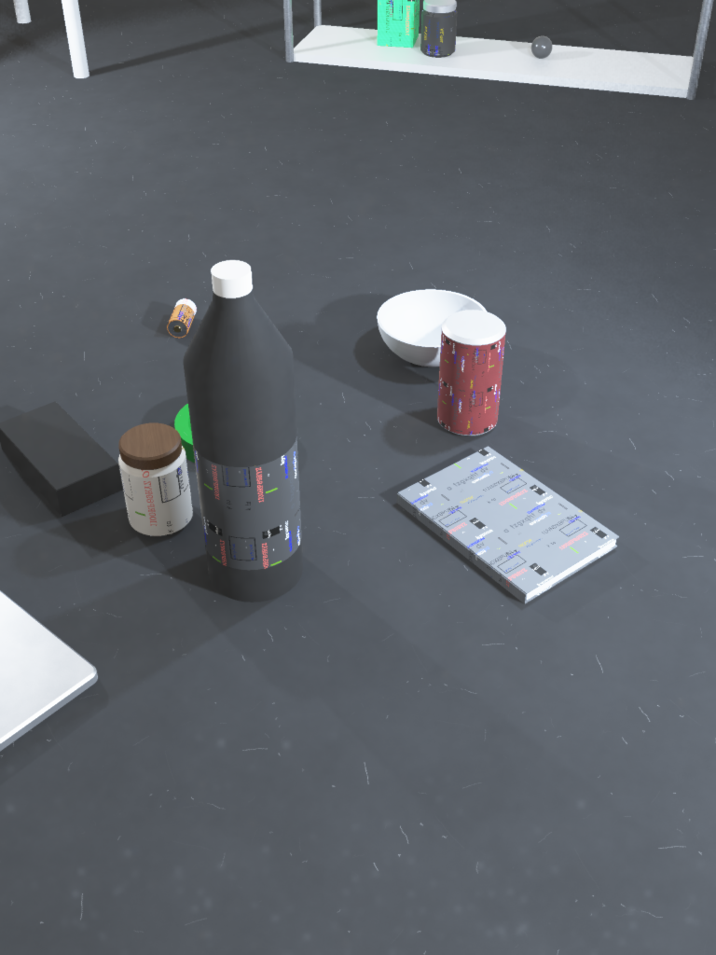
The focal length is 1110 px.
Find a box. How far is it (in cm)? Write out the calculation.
Pixel: (60, 458)
Opposite edges: (32, 482), (87, 433)
Span in pixels = √((87 − 32)² + (482 − 433)²) = 74 px
Physical span ≈ 7.5 cm
Depth = focal length × physical span ÷ span in pixels = 1110 × 7.5 ÷ 74 = 112.5 cm
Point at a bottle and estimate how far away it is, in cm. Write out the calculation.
Pixel: (244, 442)
Opposite edges: (192, 437), (295, 424)
Span in pixels = √((295 − 192)² + (437 − 424)²) = 104 px
Physical span ≈ 8.5 cm
Depth = focal length × physical span ÷ span in pixels = 1110 × 8.5 ÷ 104 = 90.7 cm
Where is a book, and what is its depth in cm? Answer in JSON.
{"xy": [507, 523], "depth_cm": 106.7}
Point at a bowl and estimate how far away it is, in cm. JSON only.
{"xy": [419, 323], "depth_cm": 135.4}
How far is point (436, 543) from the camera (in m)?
1.06
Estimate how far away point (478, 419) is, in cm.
118.0
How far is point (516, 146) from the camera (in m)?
1.81
